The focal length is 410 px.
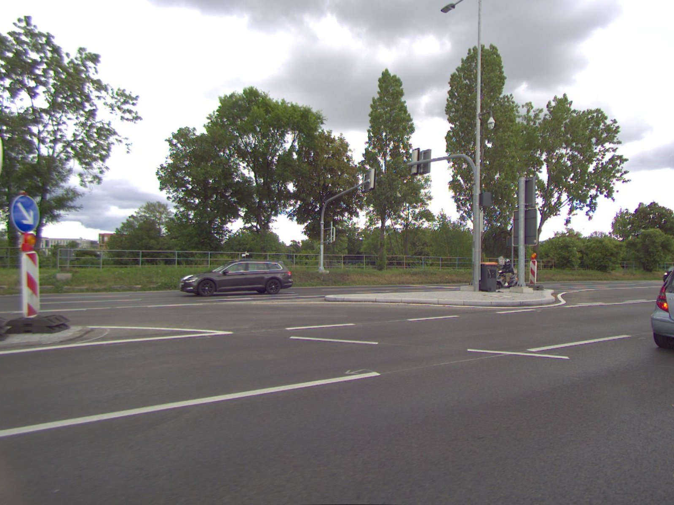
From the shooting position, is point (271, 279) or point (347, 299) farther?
point (271, 279)

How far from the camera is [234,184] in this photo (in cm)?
3072

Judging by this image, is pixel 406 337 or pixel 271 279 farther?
pixel 271 279

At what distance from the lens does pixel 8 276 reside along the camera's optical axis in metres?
20.7

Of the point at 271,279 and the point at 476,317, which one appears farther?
the point at 271,279

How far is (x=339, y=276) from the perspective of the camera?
93.7 ft

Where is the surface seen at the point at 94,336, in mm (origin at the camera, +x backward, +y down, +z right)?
(-7294, 1392, -4149)

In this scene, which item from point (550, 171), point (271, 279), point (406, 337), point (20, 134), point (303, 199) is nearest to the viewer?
point (406, 337)

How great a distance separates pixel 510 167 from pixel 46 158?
1462 inches

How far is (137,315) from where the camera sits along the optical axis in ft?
33.0

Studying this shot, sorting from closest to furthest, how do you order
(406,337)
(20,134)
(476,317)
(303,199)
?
(406,337) → (476,317) → (20,134) → (303,199)

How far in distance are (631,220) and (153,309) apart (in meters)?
76.2

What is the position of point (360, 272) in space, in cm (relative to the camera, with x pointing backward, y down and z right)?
(-3019, 137, 172)

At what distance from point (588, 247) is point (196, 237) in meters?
42.0

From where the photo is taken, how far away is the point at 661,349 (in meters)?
6.64

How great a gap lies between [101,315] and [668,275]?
11482 mm

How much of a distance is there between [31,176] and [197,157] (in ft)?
32.4

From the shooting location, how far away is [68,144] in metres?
28.4

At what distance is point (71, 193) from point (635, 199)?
271 ft

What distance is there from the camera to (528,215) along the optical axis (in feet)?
50.9

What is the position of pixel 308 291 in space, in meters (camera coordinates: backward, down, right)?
(-18.49, 1.65, -1.24)

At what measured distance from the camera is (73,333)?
736 cm

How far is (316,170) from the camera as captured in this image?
111 ft
